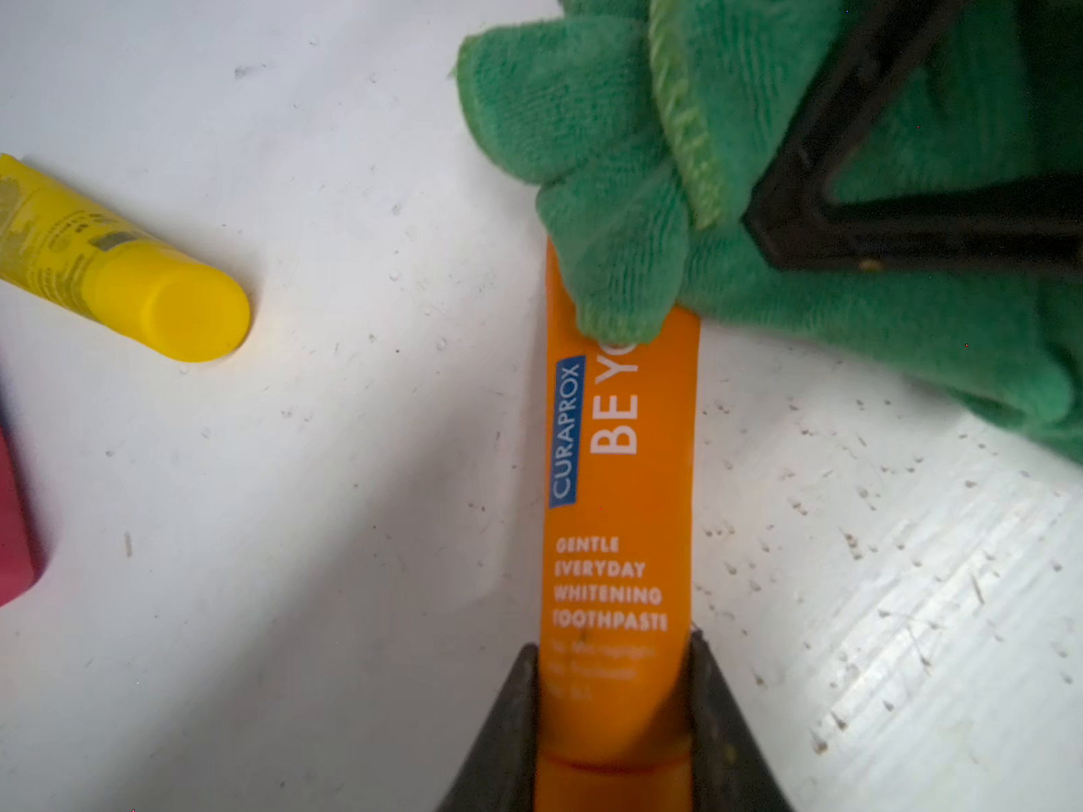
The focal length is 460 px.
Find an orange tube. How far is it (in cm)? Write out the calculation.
Position in the image: (619, 482)
Opposite edges: (544, 531), (691, 534)
Size in pixels = √((691 - 544)² + (534 - 531)²) = 147 px
True size ≈ 3.0 cm
Depth = focal length · true size / size in pixels = 460 · 3.0 / 147 = 9.4 cm
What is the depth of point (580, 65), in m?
0.074
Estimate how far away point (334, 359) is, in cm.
14.3
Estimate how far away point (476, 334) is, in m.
0.133
